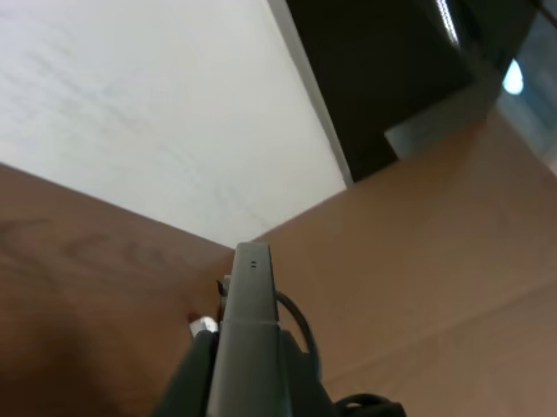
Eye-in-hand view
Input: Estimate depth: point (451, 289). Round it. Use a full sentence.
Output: Judging by eye, point (451, 289) is 39 inches from the camera.
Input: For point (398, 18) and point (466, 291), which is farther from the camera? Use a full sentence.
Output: Seen from the camera, of point (398, 18) and point (466, 291) the further one is point (466, 291).
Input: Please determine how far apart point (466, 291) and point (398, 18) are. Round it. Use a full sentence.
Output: distance from point (466, 291) to point (398, 18) is roughly 25 inches
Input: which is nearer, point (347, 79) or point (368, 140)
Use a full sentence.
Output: Point (347, 79) and point (368, 140) differ in depth, and the closer of them is point (347, 79).
